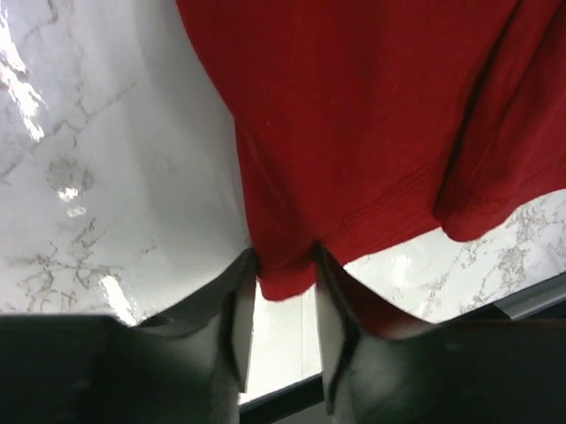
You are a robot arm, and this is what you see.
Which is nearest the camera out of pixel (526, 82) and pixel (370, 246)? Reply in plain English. Weighing pixel (526, 82) against pixel (370, 246) for camera distance, the nearer is pixel (526, 82).
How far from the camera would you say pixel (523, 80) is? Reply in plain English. From where the picture was taken, pixel (523, 80) is about 133 millimeters away.
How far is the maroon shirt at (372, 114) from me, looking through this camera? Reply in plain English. The range from the camera to the maroon shirt at (372, 114) is 129 millimeters.
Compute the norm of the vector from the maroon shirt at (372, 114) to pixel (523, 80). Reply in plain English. Pixel (523, 80) lies at a distance from the maroon shirt at (372, 114) of about 62 millimeters.
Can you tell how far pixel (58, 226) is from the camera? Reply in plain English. The estimated depth of pixel (58, 226) from the camera is 113 millimeters.
